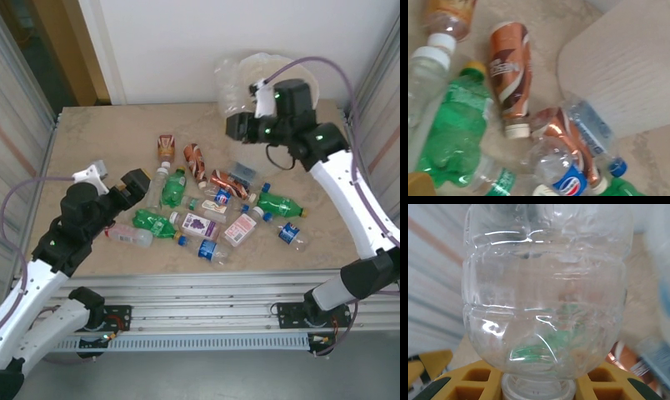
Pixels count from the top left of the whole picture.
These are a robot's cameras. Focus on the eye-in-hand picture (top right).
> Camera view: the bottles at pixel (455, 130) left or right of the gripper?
Easy: left.
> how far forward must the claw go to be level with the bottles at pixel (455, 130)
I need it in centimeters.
18.1 centimeters more.
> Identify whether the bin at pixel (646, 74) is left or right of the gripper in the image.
Easy: right.
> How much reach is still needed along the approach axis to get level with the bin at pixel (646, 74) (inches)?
About 13.0 inches along the axis.
